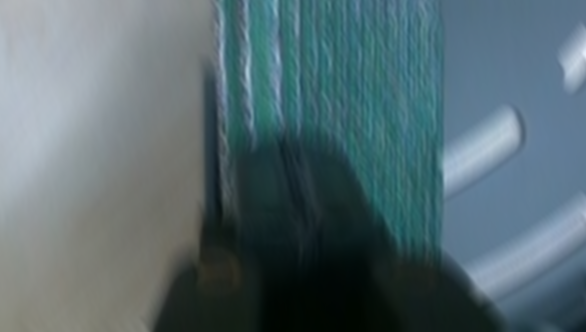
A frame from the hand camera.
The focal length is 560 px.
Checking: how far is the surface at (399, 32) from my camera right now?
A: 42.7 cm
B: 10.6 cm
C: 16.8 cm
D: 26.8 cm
C
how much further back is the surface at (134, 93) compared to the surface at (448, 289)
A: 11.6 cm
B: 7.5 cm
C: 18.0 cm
A
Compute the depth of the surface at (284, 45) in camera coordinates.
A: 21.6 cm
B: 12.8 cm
B
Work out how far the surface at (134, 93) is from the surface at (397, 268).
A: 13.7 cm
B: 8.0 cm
A
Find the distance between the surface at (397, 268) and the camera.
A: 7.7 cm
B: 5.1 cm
A
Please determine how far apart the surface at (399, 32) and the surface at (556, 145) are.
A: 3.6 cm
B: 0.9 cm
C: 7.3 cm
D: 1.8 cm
C
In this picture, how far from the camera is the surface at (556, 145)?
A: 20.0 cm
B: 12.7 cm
A
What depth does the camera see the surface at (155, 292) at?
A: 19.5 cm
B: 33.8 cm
A
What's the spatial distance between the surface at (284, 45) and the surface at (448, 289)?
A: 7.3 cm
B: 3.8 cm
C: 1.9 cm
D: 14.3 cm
A
